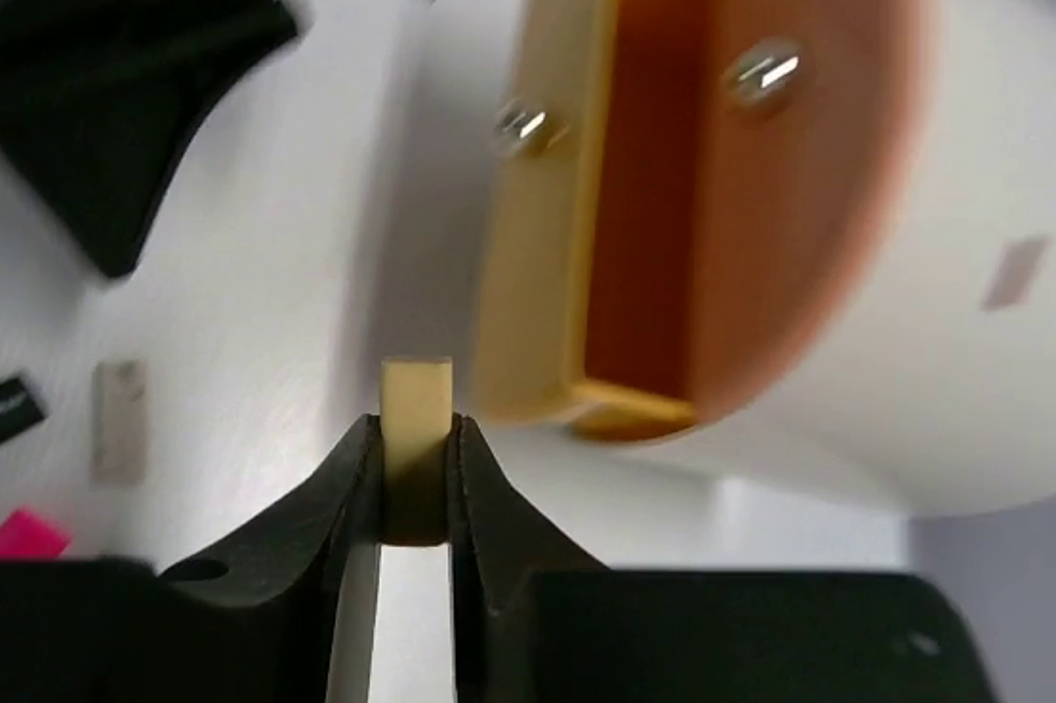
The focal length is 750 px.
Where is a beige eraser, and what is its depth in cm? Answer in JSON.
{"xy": [418, 395], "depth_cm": 13.7}
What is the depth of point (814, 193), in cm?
22.2
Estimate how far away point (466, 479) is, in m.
0.11
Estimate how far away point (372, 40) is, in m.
0.44
